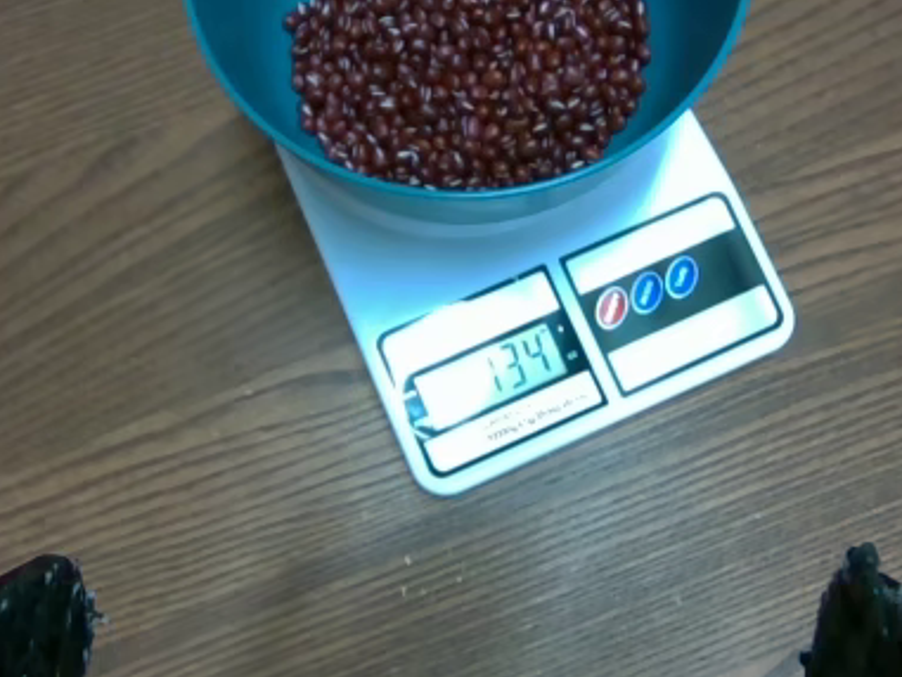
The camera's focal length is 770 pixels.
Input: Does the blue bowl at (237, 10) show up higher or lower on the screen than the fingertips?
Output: higher
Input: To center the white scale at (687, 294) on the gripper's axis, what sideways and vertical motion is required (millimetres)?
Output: 82 millimetres right and 41 millimetres down
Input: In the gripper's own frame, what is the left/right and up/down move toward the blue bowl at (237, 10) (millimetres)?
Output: 73 millimetres left and 56 millimetres up
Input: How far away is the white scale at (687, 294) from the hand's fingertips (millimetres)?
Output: 211 millimetres
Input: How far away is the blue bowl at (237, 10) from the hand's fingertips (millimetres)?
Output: 217 millimetres
